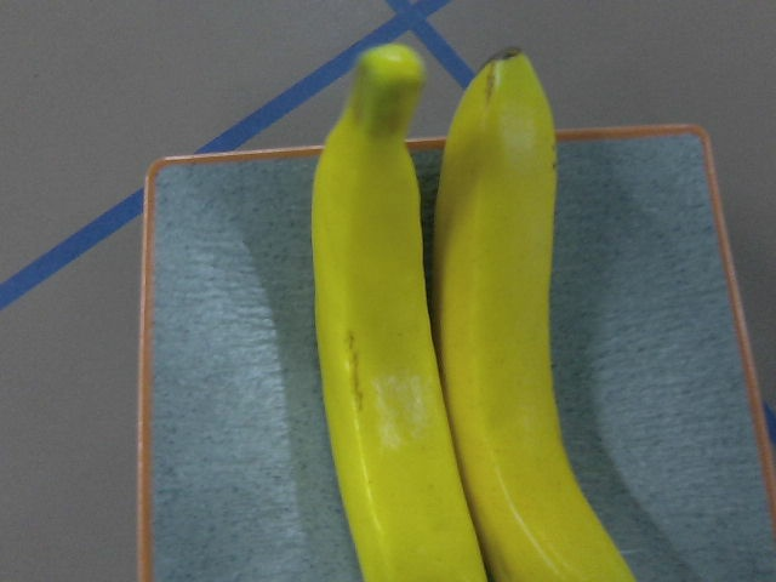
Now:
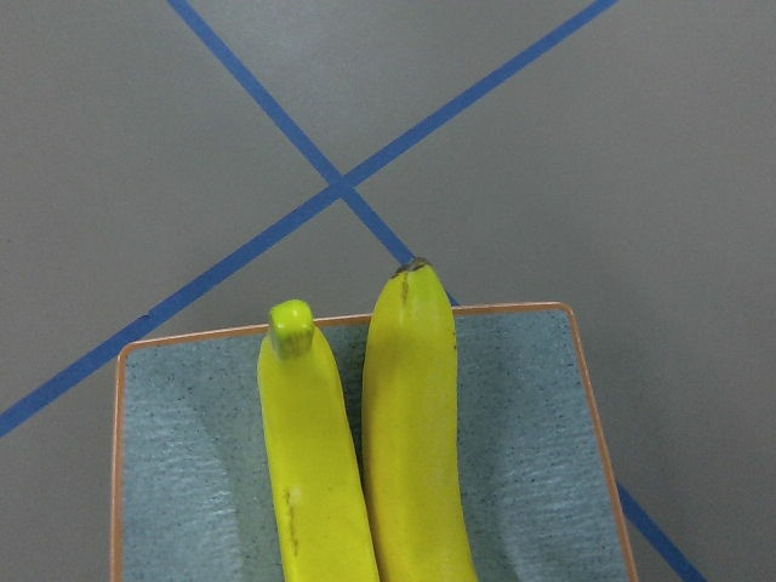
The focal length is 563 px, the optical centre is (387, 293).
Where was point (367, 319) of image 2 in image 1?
[443, 141]
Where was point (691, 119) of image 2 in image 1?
out of view
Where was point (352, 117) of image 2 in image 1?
out of view
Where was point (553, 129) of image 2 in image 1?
out of view
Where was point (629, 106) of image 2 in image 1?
out of view
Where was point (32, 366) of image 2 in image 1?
[62, 214]
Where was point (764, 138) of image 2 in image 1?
out of view
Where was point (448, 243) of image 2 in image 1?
hidden
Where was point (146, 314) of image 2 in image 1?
hidden
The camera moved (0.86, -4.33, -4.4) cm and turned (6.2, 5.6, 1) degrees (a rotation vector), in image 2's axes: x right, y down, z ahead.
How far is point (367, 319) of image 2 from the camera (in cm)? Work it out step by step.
In image 1: (443, 141)
Lens distortion: small
Corrected for the turn = (443, 141) rotated by (-6.2, -5.6, -1) degrees = (385, 205)
Shift in y = 205 − 319 = -114 px
Pixels from centre = 205 − 293 = -88 px
Depth = (focal length × move down − pixels from centre × move ahead) ÷ shift = (563 × (-4.33) − (-88) × (-4.4)) ÷ (-114) = (-2437.79 − 387.2) ÷ (-114) = -2824.99 ÷ (-114) = 24.8 cm
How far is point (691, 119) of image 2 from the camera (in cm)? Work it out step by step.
In image 1: out of view, so can't triangulate
Depth by eye ≈ 40.2 cm
